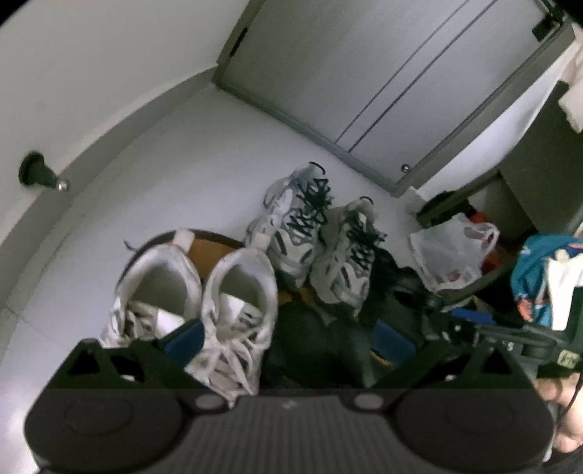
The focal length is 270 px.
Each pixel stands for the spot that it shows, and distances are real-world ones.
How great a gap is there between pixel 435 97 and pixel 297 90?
16.55 inches

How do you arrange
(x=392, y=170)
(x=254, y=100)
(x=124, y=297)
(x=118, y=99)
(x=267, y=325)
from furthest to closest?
(x=392, y=170), (x=254, y=100), (x=118, y=99), (x=267, y=325), (x=124, y=297)

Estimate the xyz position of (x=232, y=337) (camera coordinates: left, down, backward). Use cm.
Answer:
(5.9, 9.9, -25.2)

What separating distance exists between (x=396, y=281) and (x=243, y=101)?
0.69 meters

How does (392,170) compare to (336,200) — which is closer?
(336,200)

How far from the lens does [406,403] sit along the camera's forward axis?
0.06 meters

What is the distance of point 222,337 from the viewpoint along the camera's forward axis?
0.24 metres

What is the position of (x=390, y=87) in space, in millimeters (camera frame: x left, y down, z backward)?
(-291, -444, -672)

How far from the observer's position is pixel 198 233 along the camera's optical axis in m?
0.42

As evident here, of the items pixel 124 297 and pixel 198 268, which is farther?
pixel 198 268

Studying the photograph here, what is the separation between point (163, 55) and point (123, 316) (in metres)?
0.46

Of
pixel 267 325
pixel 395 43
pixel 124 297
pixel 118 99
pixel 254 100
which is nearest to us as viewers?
pixel 124 297

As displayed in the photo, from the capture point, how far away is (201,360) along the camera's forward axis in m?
0.22

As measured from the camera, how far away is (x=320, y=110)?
77.3 cm

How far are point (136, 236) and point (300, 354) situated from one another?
299 mm

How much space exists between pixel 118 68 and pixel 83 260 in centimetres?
28.2

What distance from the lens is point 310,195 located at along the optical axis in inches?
17.53

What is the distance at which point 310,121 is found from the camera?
807 mm

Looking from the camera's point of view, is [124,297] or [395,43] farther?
[395,43]

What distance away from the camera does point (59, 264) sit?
0.27 meters

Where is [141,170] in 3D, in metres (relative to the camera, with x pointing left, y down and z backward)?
(0.273, -0.126, -0.432)

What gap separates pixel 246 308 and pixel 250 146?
0.48 m

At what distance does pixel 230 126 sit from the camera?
65.5cm
